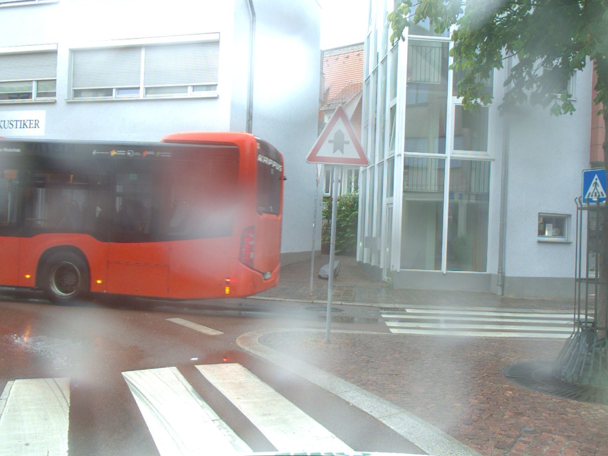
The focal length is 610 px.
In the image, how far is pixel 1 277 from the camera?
10.9 m

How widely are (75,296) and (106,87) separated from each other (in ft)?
26.8

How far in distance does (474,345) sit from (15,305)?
25.6 ft

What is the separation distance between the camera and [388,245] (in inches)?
682

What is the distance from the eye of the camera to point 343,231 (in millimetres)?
26591

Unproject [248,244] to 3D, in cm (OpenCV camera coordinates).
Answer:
(-92, 26, 1016)

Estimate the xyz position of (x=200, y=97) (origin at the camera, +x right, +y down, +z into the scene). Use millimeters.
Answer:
(-2742, -3306, 16175)

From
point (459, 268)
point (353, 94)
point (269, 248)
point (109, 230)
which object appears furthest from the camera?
point (353, 94)

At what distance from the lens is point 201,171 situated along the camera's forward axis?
10279mm

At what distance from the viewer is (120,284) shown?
10.5 meters

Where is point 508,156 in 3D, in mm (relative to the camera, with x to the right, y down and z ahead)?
(5220, -1734, 15757)

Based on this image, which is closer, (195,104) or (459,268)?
(195,104)

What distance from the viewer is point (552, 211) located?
15803mm

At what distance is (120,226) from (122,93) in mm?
7481

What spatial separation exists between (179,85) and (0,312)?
7766 mm

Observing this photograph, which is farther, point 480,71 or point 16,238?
point 16,238

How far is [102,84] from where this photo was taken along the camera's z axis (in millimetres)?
17029

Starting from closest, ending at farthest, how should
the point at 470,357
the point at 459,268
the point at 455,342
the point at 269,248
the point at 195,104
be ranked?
the point at 470,357 → the point at 455,342 → the point at 269,248 → the point at 195,104 → the point at 459,268

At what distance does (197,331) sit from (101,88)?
10.6m

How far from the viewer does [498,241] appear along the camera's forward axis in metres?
16.3

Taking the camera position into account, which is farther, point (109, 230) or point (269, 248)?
point (109, 230)

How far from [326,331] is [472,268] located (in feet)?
35.2

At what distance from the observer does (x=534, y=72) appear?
24.7 ft
